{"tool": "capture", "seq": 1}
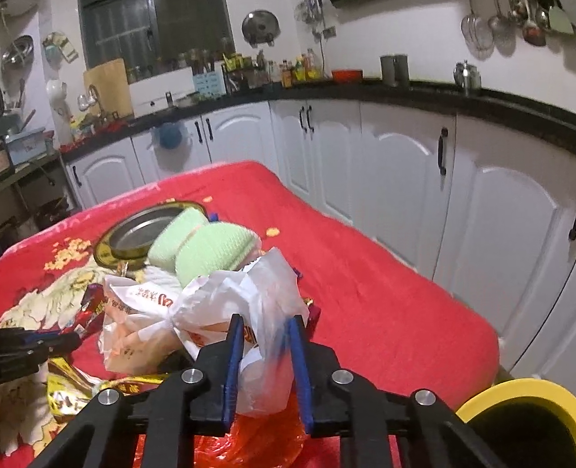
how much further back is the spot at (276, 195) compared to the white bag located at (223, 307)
Approx. 0.341 metres.
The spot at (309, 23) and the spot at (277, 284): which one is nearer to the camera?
The spot at (277, 284).
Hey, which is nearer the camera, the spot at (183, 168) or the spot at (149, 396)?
The spot at (149, 396).
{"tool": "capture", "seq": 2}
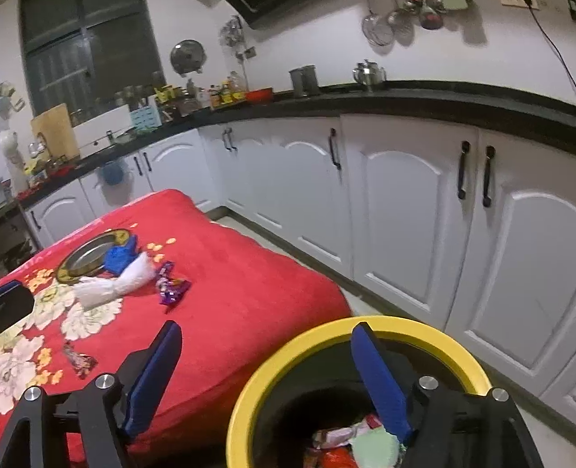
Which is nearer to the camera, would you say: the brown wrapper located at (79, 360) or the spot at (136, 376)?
The spot at (136, 376).
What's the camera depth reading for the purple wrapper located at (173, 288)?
Approx. 0.328 metres.
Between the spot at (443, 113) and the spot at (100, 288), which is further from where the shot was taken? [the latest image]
The spot at (443, 113).
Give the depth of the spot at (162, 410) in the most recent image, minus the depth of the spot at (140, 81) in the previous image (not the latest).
-1.395 metres.
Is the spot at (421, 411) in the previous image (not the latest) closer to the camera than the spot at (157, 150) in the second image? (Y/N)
Y.
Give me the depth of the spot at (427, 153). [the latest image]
Approx. 0.542 metres.
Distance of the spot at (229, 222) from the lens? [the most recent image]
Approx. 1.841 metres.
